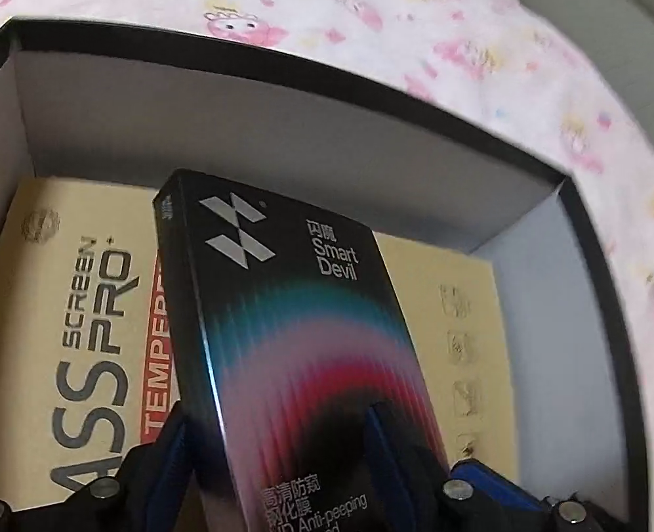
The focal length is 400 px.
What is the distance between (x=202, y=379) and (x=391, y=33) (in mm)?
479

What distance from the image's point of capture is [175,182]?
120 millimetres

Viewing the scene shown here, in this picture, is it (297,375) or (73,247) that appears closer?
(297,375)

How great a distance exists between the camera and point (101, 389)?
0.129 m

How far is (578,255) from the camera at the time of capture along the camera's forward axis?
0.664 ft

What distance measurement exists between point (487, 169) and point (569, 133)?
32.3cm

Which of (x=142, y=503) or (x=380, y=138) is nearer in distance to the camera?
(x=142, y=503)

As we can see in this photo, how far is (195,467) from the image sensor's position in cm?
9.7

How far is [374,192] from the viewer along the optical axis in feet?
0.700

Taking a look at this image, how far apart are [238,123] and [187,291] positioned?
9.1 cm

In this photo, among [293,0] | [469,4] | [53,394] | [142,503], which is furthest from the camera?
[469,4]

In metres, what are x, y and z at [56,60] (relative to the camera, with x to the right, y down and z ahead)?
(-0.102, -0.086, 0.117)

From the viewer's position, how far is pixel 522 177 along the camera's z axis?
0.212m

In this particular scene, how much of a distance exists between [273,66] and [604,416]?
22.8 centimetres

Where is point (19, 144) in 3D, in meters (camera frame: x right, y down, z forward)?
(-0.132, -0.058, 0.134)

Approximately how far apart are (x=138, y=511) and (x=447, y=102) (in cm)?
42.9

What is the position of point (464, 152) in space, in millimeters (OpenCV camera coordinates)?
(71, -58, 192)

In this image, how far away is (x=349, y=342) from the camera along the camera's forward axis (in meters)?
0.134

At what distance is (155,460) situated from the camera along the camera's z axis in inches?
3.28

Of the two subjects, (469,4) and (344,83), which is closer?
(344,83)

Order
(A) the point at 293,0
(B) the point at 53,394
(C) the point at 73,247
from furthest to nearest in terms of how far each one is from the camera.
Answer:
(A) the point at 293,0 → (C) the point at 73,247 → (B) the point at 53,394

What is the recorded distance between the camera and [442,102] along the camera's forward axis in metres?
0.387

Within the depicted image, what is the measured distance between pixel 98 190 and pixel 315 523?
0.165 meters
